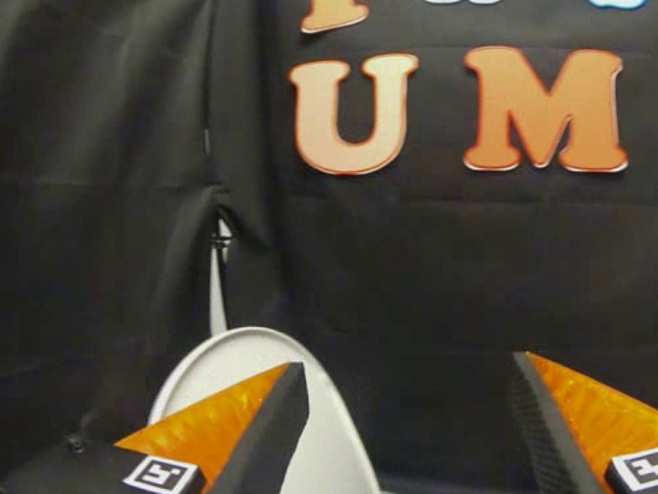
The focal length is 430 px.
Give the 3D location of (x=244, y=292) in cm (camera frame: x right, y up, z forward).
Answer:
(-24.7, -15.3, 121.6)

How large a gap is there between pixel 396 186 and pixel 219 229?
0.547m

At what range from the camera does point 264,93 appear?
107.6 cm

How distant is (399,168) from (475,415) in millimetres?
739

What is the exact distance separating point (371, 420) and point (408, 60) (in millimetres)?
1084

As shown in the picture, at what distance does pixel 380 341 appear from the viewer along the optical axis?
3.402 feet

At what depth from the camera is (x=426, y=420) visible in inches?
40.78

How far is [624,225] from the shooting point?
0.745 meters

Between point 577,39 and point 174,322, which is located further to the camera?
point 174,322

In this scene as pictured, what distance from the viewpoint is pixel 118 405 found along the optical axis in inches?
36.13

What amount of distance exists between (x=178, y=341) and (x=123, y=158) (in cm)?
56.7

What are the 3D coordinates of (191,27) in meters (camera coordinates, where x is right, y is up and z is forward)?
(-0.418, 0.664, 0.991)

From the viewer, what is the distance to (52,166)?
2.393 ft

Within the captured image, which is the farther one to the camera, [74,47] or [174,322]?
[174,322]

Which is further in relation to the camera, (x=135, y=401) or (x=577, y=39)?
(x=135, y=401)

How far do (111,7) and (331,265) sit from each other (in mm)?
908

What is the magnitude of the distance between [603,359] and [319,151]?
2.928 feet

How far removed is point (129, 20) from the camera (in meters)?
0.808

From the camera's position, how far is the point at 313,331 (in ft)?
3.672

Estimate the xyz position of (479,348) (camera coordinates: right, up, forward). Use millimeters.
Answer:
(337, -284, 930)

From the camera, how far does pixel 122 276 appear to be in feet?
3.095
